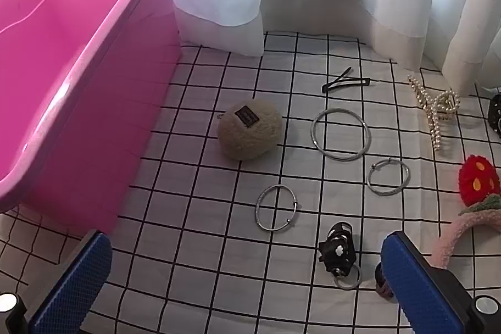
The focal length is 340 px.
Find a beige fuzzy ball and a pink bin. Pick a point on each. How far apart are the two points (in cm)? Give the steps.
Beige fuzzy ball: at (249, 131), depth ~ 36.2 cm
Pink bin: at (38, 95), depth ~ 43.8 cm
Gap in the image plane ~ 32.4 cm
Depth gap = 43.8 - 36.2 = 7.6 cm
Straight-line distance = sqrt(gap in the image plane**2 + depth gap**2) = sqrt(32.4**2 + 7.6**2) = 33.3 cm
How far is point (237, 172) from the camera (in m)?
0.380
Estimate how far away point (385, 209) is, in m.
0.342
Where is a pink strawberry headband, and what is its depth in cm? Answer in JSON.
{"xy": [499, 242], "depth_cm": 30.3}
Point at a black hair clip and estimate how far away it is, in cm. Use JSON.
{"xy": [346, 83], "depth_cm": 43.2}
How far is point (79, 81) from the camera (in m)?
0.219
